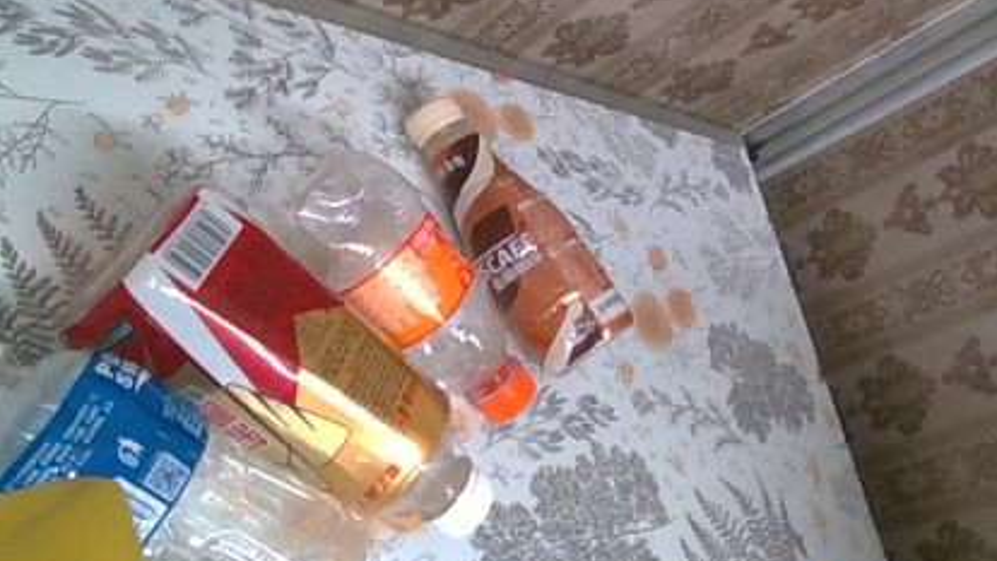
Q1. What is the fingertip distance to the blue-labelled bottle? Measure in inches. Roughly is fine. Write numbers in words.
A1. Ten inches.

